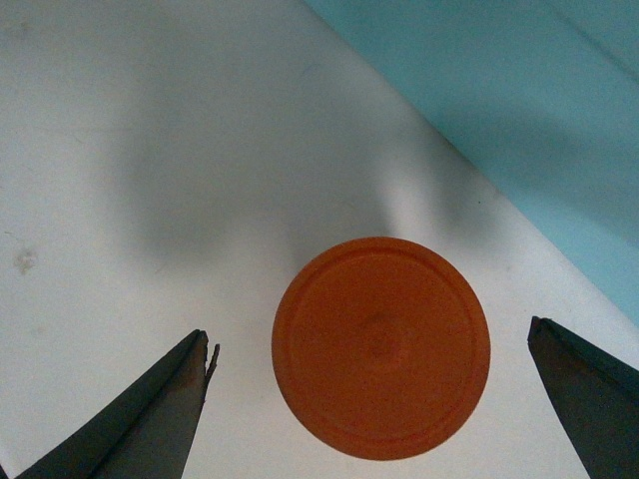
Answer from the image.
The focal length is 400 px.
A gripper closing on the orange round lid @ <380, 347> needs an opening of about 0.046 metres.
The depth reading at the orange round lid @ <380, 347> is 0.084 metres.
